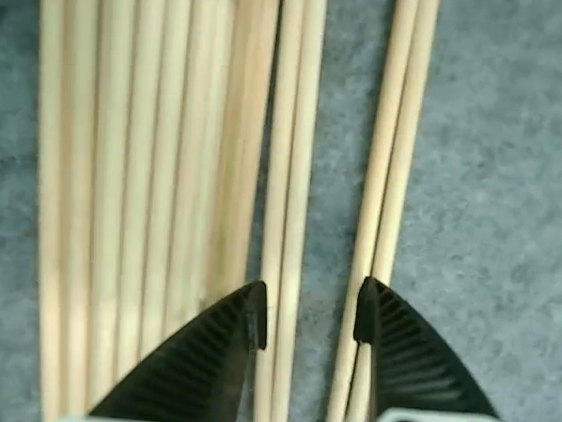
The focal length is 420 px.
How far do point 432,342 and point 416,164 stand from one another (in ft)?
0.182

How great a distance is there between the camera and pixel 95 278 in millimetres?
125

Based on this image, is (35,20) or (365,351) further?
(365,351)

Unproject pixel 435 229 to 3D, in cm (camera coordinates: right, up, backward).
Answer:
(4.9, -0.6, -13.4)

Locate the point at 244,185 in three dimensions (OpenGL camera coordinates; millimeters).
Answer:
(-10, 7, -121)

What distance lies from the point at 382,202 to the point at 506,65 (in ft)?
0.176

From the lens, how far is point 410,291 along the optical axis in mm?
139

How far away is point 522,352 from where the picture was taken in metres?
0.149

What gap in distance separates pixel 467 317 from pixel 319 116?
0.086 metres

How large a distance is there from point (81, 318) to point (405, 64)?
11.9 centimetres

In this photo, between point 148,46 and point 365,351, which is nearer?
point 148,46

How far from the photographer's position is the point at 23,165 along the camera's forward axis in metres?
0.122

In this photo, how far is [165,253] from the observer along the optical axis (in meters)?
0.125

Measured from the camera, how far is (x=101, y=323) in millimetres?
128

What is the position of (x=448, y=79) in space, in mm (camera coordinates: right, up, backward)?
(49, 38, -123)

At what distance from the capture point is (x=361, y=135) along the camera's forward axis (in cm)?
12.4

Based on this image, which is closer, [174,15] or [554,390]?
[174,15]

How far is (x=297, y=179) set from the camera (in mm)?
122

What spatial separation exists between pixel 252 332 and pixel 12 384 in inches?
3.32

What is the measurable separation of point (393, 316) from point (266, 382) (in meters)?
0.054

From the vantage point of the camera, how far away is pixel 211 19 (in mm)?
110
